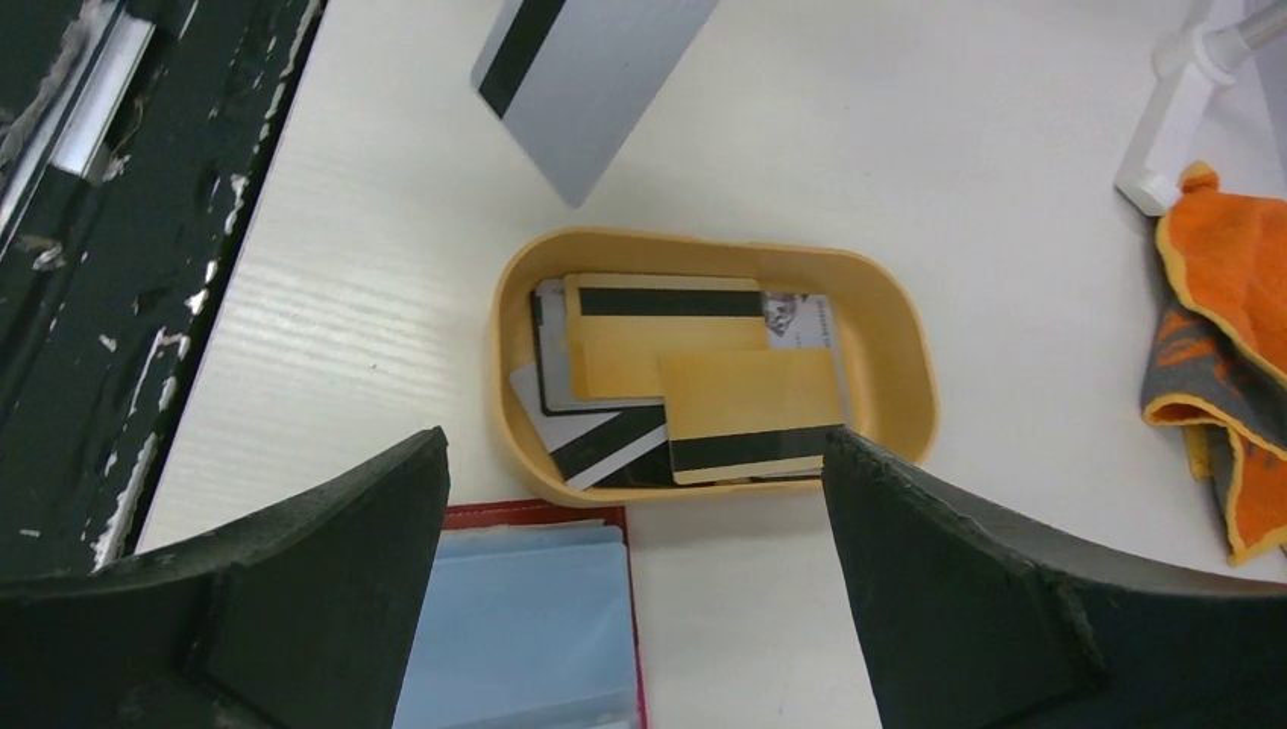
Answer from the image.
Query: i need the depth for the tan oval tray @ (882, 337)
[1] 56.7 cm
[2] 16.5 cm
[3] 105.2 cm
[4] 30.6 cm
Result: [4]
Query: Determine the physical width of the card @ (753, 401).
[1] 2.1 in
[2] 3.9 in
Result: [1]
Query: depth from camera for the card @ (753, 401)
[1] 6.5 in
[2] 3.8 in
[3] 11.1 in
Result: [3]
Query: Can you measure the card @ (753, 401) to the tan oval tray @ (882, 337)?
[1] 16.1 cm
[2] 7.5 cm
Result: [2]
